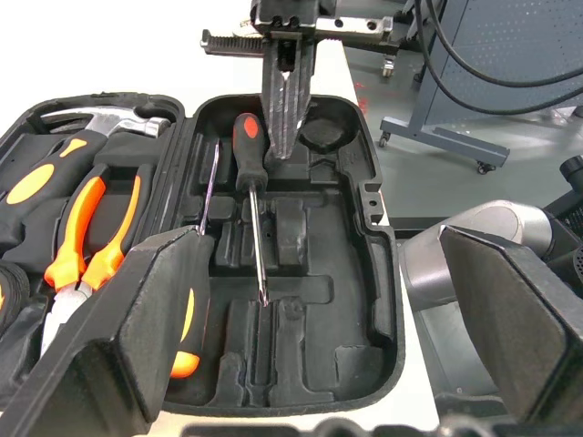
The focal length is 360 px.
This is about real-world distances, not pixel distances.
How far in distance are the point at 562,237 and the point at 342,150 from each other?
26.8cm

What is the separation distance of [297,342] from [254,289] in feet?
0.153

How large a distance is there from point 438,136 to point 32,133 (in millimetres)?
1238

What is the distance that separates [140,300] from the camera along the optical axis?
0.215ft

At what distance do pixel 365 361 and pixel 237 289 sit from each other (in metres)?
0.086

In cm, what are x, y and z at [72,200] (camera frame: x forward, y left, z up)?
(24.1, 14.8, 1.3)

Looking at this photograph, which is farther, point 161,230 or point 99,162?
point 99,162

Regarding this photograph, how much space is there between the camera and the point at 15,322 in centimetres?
19.4

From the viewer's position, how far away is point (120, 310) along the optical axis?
6.2 centimetres

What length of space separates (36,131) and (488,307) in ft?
1.156

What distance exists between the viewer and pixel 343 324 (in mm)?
211

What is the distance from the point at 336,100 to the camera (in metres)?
0.310

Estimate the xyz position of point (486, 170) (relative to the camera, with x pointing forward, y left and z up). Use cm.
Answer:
(127.1, -69.7, 17.5)

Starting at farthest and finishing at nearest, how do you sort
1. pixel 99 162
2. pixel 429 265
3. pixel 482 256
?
pixel 429 265 → pixel 99 162 → pixel 482 256

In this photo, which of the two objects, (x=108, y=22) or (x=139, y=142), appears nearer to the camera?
(x=139, y=142)

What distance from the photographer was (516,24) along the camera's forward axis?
3.102 ft

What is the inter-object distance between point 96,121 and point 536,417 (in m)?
0.336

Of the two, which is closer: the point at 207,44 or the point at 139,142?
the point at 207,44

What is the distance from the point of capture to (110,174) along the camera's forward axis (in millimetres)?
268

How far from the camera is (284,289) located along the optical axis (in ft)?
0.736

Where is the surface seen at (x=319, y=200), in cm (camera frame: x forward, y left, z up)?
(26.5, -2.0, 1.4)

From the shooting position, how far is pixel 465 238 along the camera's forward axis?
0.091 meters

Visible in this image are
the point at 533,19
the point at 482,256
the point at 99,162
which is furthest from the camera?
the point at 533,19
